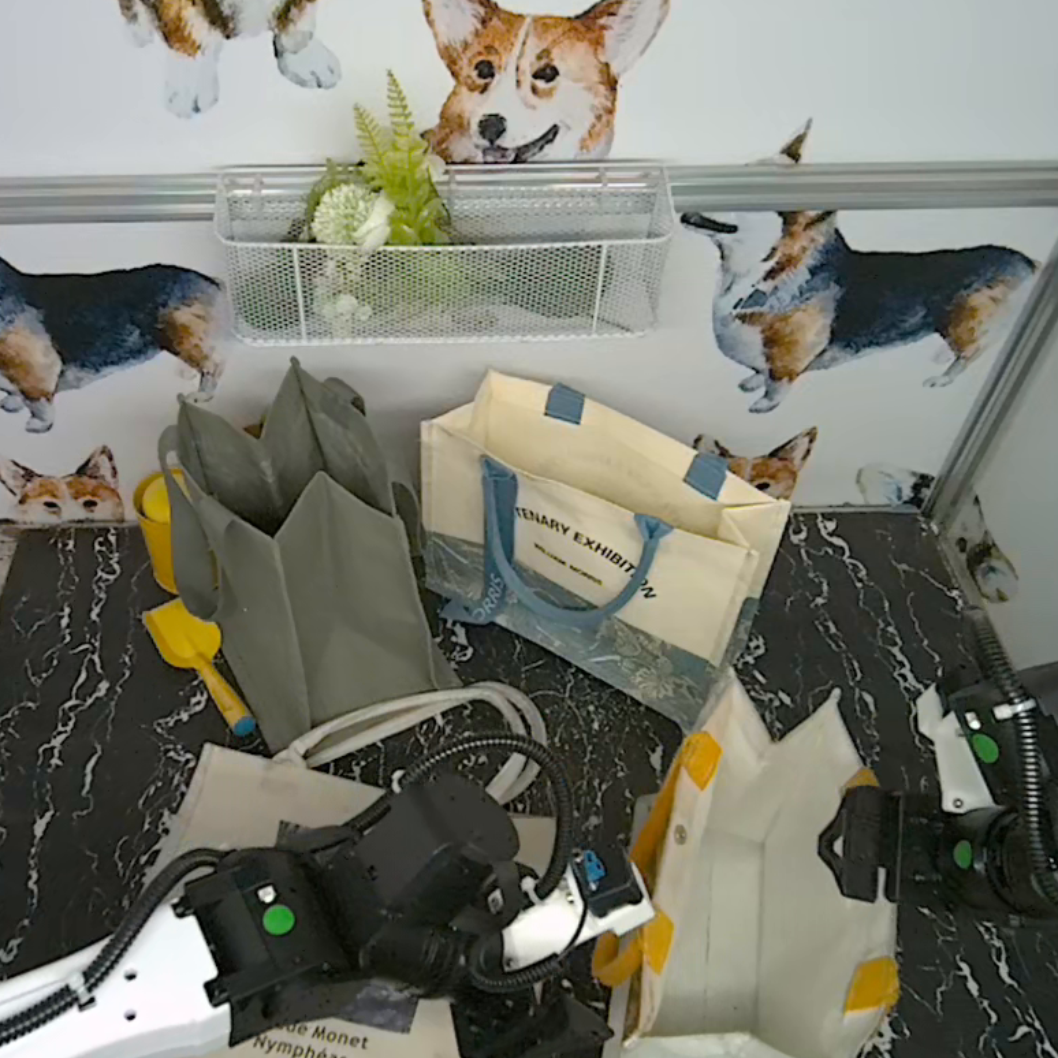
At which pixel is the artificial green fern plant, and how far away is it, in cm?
(390, 196), 83.4 cm
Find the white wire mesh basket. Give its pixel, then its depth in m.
(529, 250), 0.860 m
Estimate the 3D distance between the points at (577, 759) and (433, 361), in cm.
45.3
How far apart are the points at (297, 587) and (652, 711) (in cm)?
41.9
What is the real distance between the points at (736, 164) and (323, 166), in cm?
38.5
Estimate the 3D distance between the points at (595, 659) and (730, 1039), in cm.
50.3
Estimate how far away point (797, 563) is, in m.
1.20
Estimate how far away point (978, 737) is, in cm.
51.0
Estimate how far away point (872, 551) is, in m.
1.22
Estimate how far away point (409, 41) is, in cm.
86.6
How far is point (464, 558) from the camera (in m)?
1.11
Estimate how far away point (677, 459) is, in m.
0.98
